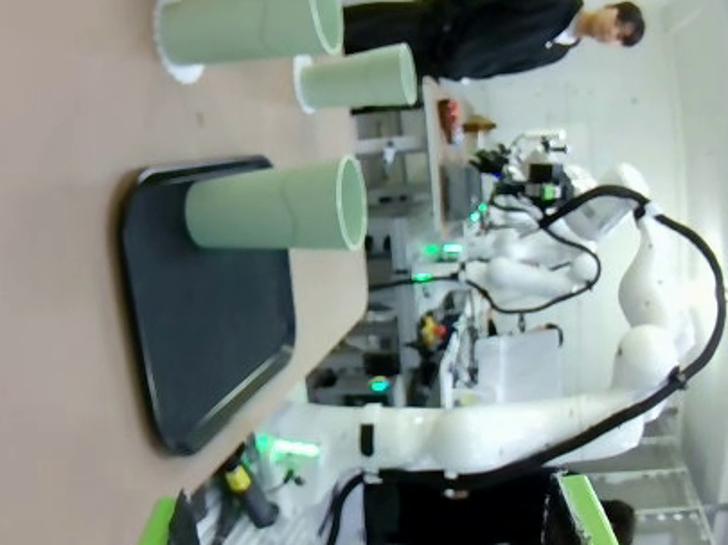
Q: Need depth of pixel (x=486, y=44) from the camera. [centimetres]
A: 251.2 centimetres.
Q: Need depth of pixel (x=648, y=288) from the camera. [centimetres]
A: 109.9 centimetres.
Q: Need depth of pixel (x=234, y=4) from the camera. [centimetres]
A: 54.5 centimetres.
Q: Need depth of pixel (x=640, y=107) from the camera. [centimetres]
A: 495.0 centimetres.
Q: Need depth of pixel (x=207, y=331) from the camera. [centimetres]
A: 64.6 centimetres.
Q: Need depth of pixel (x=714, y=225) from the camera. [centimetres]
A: 446.1 centimetres.
